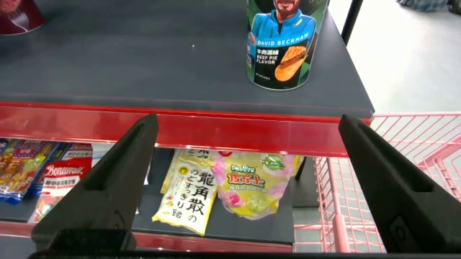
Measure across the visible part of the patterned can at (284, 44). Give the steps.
Physical span ~ 6.0 cm
Endpoints: (247, 44), (315, 45)
Apparent span = sqrt((315 - 247)**2 + (45 - 44)**2) = 68 px
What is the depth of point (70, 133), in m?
0.237
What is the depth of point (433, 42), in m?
2.017
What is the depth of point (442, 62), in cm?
185.9
